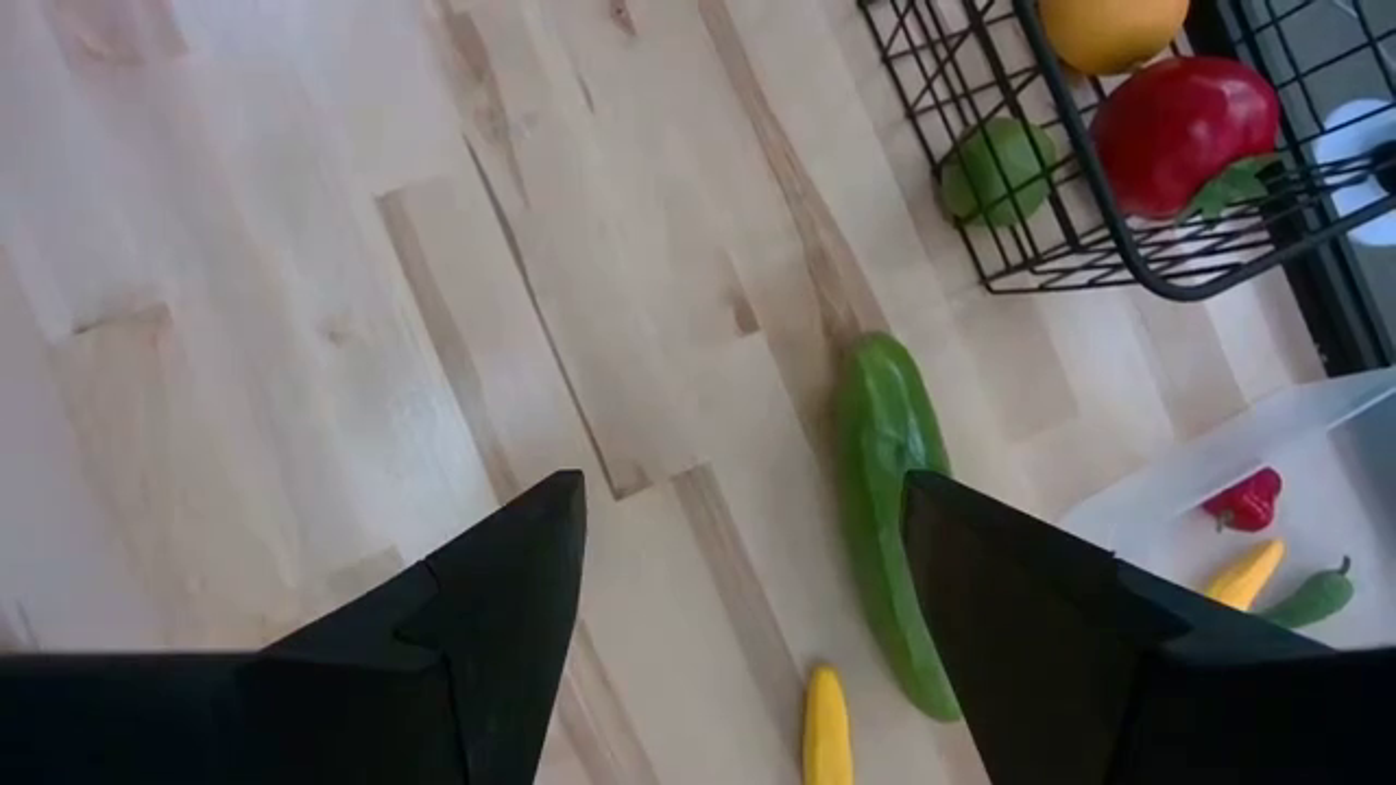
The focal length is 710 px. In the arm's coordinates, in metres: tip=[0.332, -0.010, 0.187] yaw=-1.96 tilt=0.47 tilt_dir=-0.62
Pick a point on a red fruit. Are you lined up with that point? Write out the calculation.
Red fruit: at (1185, 123)
Where the gripper would land: (664, 473)
Offset right in the picture ≈ 0.208 m
Offset up in the picture ≈ 0.143 m
Picture right, in the arm's axes = (cos(yaw), sin(yaw)) = (cos(-1.96), sin(-1.96)) = (-0.379, -0.925)
Picture up, in the arm's axes = (-sin(yaw), cos(yaw)) = (0.925, -0.379)
Move = offset right × picture right + offset up × picture up = 0.208 × (-0.379, -0.925) + 0.143 × (0.925, -0.379) = (0.053, -0.247) m
New position = tip + move = (0.332, -0.010) + (0.053, -0.247) = (0.385, -0.257) m
Length of the move = √(0.053² + (-0.247)²) = 0.253 m
Lined up (within 0.02 m)? 0.253 ≥ 0.02, so no
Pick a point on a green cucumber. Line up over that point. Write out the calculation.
Green cucumber: at (888, 432)
Where the gripper would land: (664, 473)
Offset right in the picture ≈ 0.088 m
Offset up in the picture ≈ 0.017 m
Picture right, in the arm's axes = (cos(yaw), sin(yaw)) = (cos(-1.96), sin(-1.96)) = (-0.379, -0.925)
Picture up, in the arm's axes = (-sin(yaw), cos(yaw)) = (0.925, -0.379)
Move = offset right × picture right + offset up × picture up = 0.088 × (-0.379, -0.925) + 0.017 × (0.925, -0.379) = (-0.018, -0.088) m
New position = tip + move = (0.332, -0.010) + (-0.018, -0.088) = (0.314, -0.098) m
Length of the move = √((-0.018)² + (-0.088)²) = 0.090 m
Lined up before the move (within 0.02 m)? 0.090 ≥ 0.02, so no
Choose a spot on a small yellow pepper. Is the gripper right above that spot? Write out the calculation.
Small yellow pepper: at (1244, 578)
Where the gripper would land: (664, 473)
Offset right in the picture ≈ 0.274 m
Offset up in the picture ≈ -0.051 m
Picture right, in the arm's axes = (cos(yaw), sin(yaw)) = (cos(-1.96), sin(-1.96)) = (-0.379, -0.925)
Picture up, in the arm's axes = (-sin(yaw), cos(yaw)) = (0.925, -0.379)
Move = offset right × picture right + offset up × picture up = 0.274 × (-0.379, -0.925) + (-0.051) × (0.925, -0.379) = (-0.151, -0.234) m
New position = tip + move = (0.332, -0.010) + (-0.151, -0.234) = (0.181, -0.244) m
Length of the move = √((-0.151)² + (-0.234)²) = 0.278 m
Lined up (within 0.02 m)? 0.278 ≥ 0.02, so no
